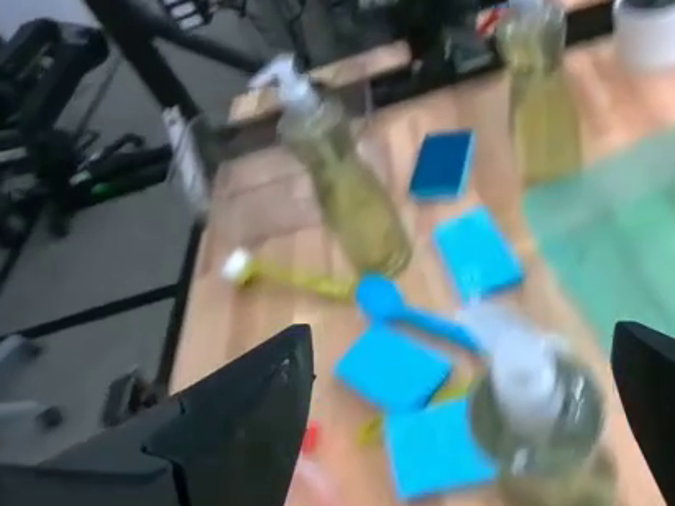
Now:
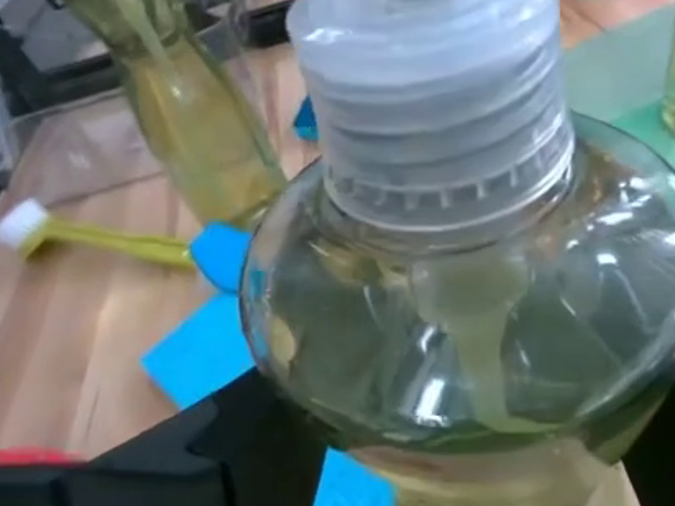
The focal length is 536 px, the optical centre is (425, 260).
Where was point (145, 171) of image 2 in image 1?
[308, 222]
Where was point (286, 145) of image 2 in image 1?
[405, 202]
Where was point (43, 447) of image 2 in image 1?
hidden
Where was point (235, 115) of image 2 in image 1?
[381, 204]
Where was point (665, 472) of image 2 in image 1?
on the gripper
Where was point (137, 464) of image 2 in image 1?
on the gripper
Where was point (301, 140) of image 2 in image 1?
[414, 199]
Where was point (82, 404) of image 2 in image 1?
hidden
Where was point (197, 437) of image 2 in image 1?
on the gripper
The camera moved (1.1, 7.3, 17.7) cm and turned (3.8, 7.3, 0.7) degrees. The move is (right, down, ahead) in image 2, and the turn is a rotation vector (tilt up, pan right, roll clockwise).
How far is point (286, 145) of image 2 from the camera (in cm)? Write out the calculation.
In image 1: (405, 202)
Lens distortion: small
With the camera's turn undone = (405, 202) rotated by (-3.8, -7.3, -0.7) degrees = (336, 238)
Shift in y = 238 - 145 = 93 px
Pixels from centre = 238 - 260 = -22 px
Depth = (focal length * move down - pixels from centre * move ahead) / shift = (536 * 7.3 - (-22) * 17.7) / 93 = (3912.8 - (-389.4)) / 93 = 4302.2 / 93 = 46.3 cm
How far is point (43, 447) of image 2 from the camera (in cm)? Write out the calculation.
In image 1: hidden, so can't triangulate
Estimated depth ≈ 29.3 cm
